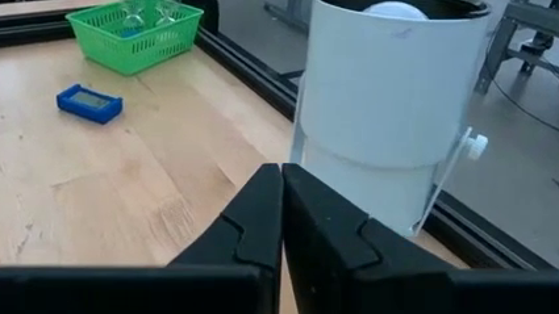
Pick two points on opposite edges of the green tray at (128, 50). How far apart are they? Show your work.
Real span ≈ 15.9 cm
Edges: (82, 48), (199, 19)
Span in the image = √((199 − 82)² + (48 − 19)²) = 121 px
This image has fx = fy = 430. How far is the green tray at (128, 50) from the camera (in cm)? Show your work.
Distance from the camera = focal length × real span / span in the image = 430 × 15.9 / 121 = 56.5 cm
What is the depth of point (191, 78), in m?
0.55
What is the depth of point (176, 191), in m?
0.37
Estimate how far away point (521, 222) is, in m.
1.55
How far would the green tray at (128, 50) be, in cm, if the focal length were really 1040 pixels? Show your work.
Distance from the camera = focal length × real span / span in the image = 1040 × 15.9 / 121 = 136.7 cm
